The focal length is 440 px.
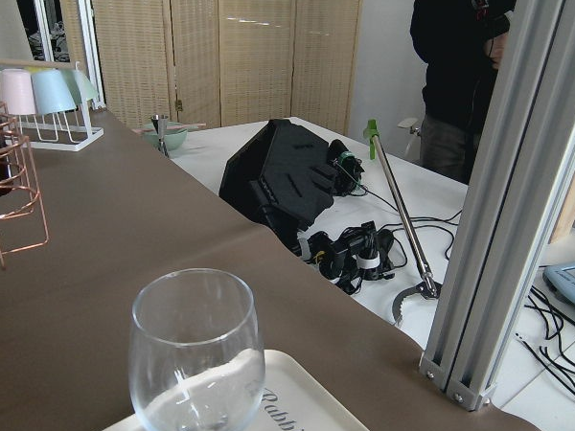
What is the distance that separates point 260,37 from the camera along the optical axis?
2125 mm

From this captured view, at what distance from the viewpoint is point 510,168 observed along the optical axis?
32.7 centimetres

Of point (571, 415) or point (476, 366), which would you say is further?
point (571, 415)

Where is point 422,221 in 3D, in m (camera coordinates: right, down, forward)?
(0.299, 0.014, 0.983)

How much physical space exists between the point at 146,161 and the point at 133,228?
29.2 cm

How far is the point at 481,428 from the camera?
0.393 m

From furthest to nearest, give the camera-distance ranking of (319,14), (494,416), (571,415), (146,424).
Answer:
(319,14) > (571,415) > (494,416) > (146,424)

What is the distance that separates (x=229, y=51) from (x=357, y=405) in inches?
76.48

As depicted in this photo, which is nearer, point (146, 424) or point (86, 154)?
point (146, 424)

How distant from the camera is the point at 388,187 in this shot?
3.717 feet

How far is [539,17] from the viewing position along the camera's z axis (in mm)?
287

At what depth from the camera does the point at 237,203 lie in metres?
0.806

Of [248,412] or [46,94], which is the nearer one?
[248,412]

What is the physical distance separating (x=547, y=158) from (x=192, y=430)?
286mm

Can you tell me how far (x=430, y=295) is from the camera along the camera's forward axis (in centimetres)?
72.1

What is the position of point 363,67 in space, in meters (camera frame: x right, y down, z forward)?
(0.420, -0.817, 2.449)

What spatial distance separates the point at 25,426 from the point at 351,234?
472 millimetres

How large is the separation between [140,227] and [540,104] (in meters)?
0.573

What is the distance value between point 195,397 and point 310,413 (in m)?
0.213

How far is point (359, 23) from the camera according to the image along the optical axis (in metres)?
2.354

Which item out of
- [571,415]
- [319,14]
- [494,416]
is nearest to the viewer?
[494,416]

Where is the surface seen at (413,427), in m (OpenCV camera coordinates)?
(0.113, 0.190, 0.395)

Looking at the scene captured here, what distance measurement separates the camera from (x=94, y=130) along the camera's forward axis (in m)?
1.077
